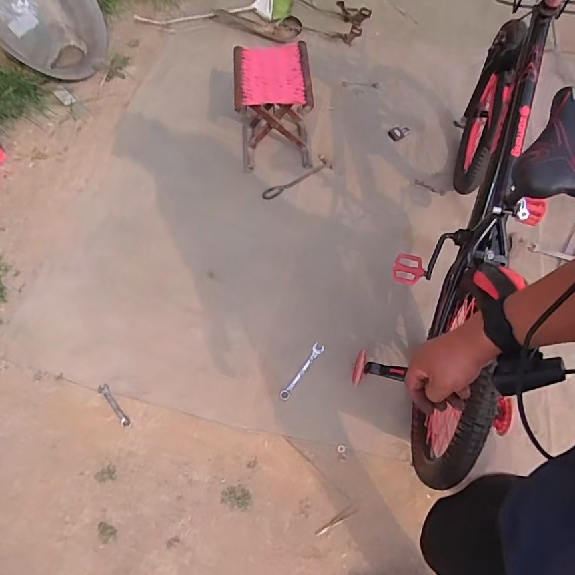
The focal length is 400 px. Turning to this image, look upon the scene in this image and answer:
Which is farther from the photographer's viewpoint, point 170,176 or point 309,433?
point 170,176

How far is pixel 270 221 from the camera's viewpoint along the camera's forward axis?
1528mm

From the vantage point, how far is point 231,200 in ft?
5.04

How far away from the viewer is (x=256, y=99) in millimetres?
1317

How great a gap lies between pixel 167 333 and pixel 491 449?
979mm

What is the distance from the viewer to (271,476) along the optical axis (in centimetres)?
109.1

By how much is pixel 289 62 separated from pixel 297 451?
4.172 ft

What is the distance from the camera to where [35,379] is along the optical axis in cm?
120.3

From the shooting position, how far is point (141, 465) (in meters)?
1.10

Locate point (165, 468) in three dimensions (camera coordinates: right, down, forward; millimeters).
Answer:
(-336, 497, 1102)

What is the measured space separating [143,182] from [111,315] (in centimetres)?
51.5

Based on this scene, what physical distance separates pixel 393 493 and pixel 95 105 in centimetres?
185.4

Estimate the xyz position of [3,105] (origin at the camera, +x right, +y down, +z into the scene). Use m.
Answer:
(-1.143, -0.730, 1.613)

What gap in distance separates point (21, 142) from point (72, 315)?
2.744ft

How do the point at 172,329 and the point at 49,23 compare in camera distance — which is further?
the point at 49,23

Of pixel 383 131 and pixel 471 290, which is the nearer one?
pixel 471 290

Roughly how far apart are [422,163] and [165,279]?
108.0cm

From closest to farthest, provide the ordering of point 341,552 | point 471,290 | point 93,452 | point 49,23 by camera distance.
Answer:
1. point 471,290
2. point 341,552
3. point 93,452
4. point 49,23

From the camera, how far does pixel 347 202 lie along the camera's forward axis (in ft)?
4.86

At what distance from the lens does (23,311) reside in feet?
4.22

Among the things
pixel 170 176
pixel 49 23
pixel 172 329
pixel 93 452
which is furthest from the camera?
pixel 49 23

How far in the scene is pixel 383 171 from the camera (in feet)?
5.11

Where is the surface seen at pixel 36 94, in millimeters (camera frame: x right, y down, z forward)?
(-1037, -797, 1658)
